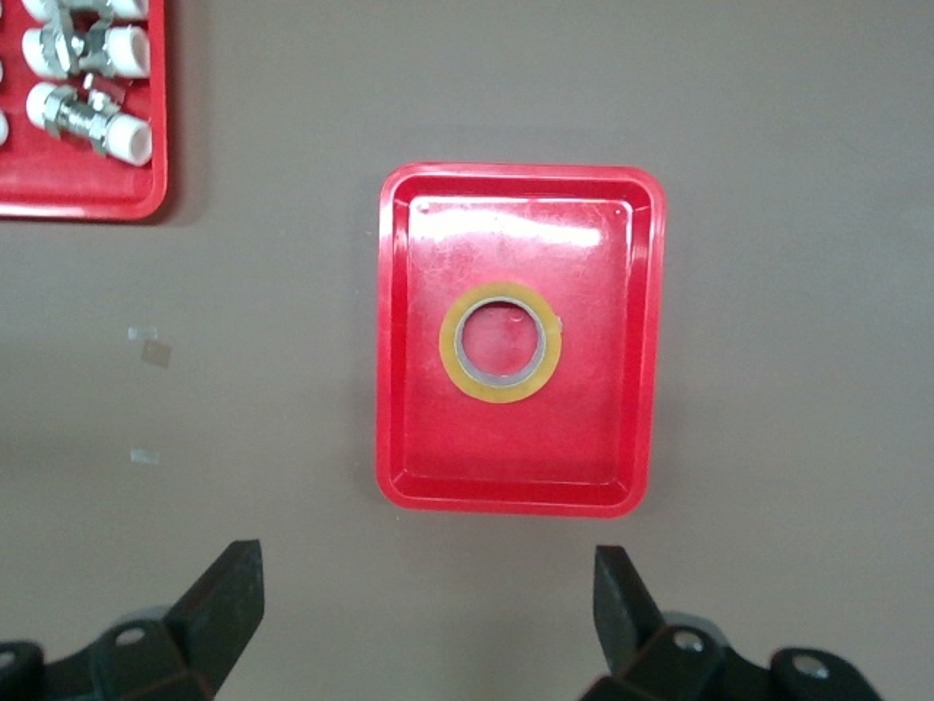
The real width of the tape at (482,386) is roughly 5 in.
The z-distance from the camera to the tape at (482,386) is 21 in.
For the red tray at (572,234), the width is 10 in.
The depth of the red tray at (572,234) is 22 in.
